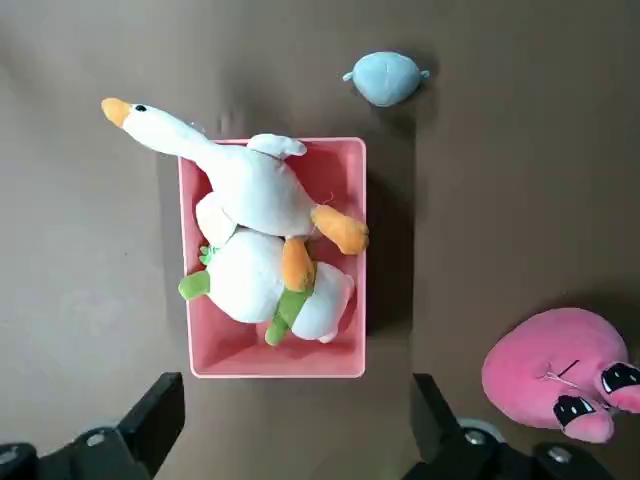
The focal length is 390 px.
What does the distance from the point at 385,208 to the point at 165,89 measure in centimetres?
38.0

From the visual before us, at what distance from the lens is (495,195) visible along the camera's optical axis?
58.8 cm

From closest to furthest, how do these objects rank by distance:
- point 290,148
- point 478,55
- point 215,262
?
point 290,148 < point 215,262 < point 478,55

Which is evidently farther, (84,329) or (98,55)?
(84,329)

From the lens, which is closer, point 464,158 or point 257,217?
point 257,217

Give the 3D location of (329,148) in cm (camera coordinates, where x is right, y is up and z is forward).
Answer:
(1.2, 13.6, 56.3)

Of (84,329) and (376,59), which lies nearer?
(376,59)

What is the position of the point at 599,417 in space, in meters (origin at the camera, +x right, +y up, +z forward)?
(0.314, -0.199, 0.434)

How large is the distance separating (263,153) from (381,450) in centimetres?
51.8

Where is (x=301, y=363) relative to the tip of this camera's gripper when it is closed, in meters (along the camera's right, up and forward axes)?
(-0.020, -0.119, 0.397)

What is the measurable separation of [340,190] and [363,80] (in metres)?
0.157

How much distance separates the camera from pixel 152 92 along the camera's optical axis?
0.583 metres

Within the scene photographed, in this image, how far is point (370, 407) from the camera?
2.090ft

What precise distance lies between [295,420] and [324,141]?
1.487 feet

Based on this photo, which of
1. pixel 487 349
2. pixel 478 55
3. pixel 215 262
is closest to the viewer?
pixel 215 262

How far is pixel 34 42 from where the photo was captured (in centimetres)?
57.9

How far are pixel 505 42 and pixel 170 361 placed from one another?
2.349ft

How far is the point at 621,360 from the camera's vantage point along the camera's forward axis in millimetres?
486

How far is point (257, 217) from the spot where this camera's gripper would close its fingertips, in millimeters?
365

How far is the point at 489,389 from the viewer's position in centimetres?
58.6

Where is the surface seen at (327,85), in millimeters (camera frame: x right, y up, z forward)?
(9, 233, 575)

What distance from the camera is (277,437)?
2.128 feet

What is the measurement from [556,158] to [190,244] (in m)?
0.548

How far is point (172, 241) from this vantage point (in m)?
0.611

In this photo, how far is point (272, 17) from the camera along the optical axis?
565 millimetres

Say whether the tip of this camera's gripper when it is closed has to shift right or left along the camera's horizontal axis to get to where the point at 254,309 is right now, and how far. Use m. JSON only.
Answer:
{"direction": "left", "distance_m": 0.079}

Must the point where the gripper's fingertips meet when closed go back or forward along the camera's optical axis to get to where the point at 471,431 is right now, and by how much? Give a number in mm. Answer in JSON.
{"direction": "back", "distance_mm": 53}
